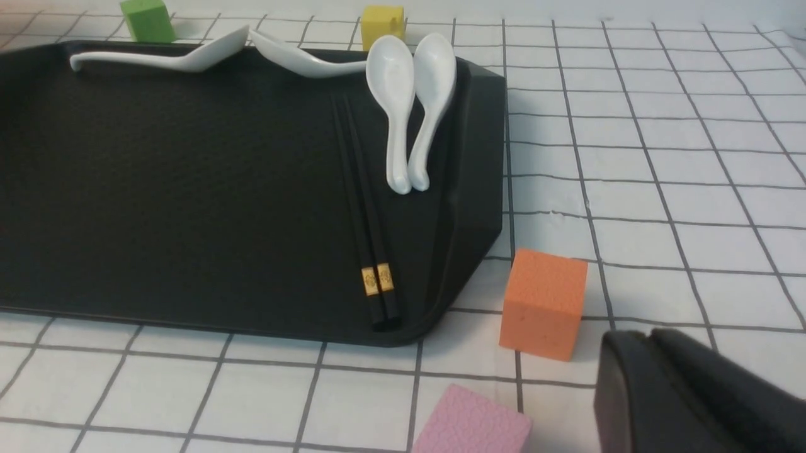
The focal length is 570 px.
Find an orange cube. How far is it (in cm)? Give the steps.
Position in the image: (543, 304)
Edges: (533, 354), (553, 255)
Apparent size = √((553 - 533)² + (354 - 255)²) = 101 px
Actual size ≈ 5.0 cm
Distance from the camera = focal length · actual size / apparent size = 570 · 5.0 / 101 = 28.2 cm
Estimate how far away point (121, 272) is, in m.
0.321
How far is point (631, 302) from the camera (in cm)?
30.7
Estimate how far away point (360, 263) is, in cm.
32.3
